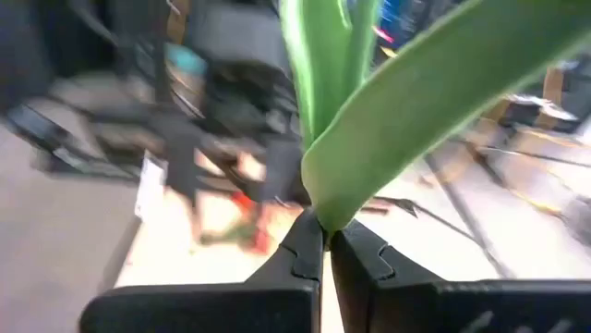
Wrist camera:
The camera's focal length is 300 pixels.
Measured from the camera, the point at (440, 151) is 3.08 meters away.
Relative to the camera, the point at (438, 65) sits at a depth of 0.06 meters.
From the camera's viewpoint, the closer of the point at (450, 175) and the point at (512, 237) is the point at (512, 237).
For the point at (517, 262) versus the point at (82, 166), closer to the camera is the point at (82, 166).
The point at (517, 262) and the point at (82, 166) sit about 2.54 meters from each other.
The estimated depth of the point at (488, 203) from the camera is 2.56 meters.
